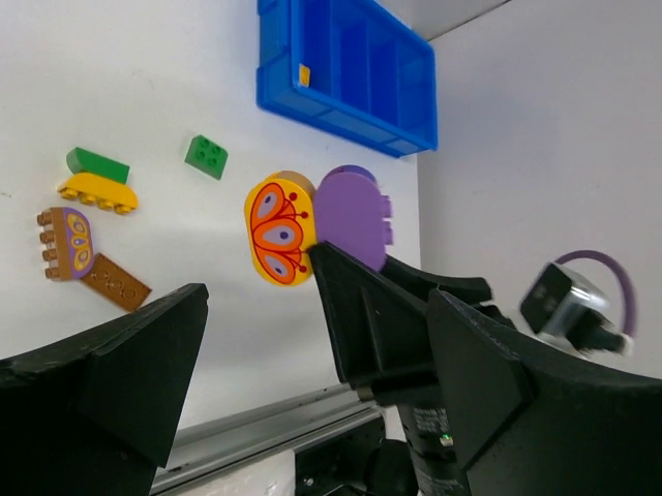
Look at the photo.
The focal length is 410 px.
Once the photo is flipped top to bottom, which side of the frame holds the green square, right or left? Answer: left
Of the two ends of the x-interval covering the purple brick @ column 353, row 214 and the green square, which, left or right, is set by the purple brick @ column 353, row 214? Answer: right
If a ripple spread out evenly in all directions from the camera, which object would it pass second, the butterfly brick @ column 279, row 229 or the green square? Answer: the green square
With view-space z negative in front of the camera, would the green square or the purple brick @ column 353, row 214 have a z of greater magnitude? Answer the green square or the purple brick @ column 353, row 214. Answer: the green square
